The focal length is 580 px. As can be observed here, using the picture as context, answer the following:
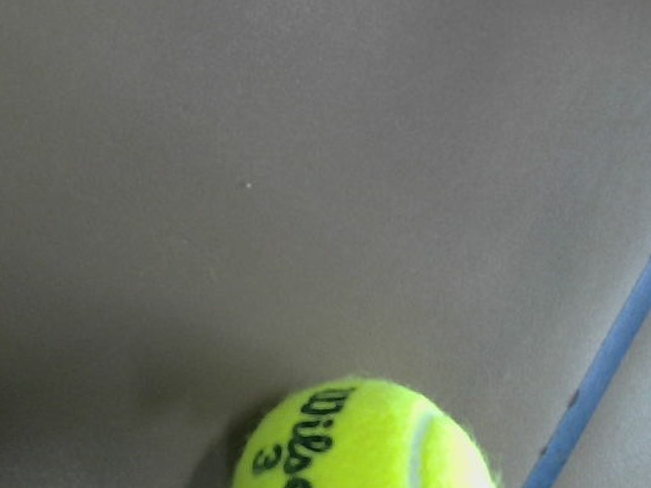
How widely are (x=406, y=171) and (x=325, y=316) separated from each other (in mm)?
51

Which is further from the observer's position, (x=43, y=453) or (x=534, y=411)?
(x=534, y=411)

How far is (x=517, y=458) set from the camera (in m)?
0.200

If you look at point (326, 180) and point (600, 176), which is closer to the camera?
point (326, 180)

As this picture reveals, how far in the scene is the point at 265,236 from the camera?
6.58 inches

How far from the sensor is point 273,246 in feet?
0.552

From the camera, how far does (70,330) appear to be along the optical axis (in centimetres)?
15.6

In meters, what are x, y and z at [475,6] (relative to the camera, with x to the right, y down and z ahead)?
(0.046, -0.072, 0.175)

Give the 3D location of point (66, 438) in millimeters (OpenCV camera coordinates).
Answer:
(-72, 54, 160)

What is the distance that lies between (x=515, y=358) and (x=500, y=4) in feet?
0.373

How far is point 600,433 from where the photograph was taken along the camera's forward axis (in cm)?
20.8

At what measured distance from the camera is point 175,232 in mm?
160

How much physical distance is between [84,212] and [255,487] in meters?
0.083

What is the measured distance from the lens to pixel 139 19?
0.493ft

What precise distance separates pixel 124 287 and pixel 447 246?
9.8 cm

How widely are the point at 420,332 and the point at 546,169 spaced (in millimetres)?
67

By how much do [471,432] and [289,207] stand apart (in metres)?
0.097

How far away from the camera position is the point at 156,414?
0.543ft

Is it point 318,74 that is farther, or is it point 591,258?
point 591,258

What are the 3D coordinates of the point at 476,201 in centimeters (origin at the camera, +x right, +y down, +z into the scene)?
(4.8, -1.3, 18.4)

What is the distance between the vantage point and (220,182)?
16.2 cm
